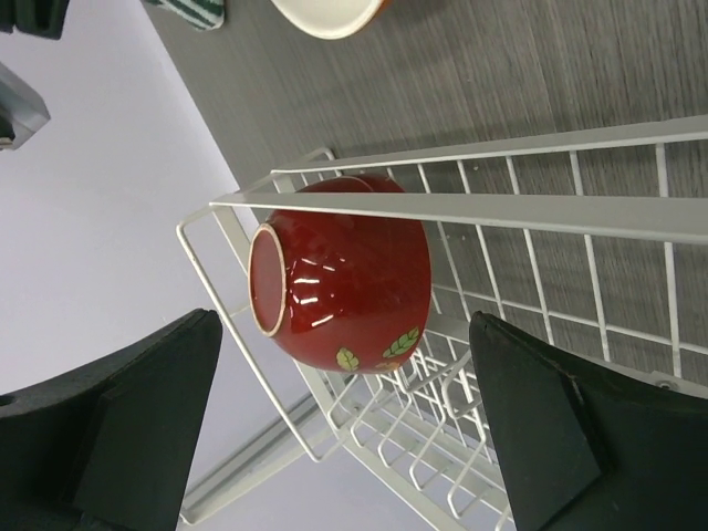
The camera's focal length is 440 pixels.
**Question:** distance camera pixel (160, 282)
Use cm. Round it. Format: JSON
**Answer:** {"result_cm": 59}

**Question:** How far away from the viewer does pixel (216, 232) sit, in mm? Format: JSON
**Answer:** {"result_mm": 621}

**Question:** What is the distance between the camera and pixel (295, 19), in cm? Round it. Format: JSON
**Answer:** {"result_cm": 21}

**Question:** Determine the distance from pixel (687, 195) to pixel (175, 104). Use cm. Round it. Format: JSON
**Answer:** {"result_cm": 58}

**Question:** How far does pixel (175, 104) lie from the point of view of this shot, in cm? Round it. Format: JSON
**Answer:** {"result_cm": 57}

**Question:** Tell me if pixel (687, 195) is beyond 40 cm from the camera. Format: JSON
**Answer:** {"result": false}

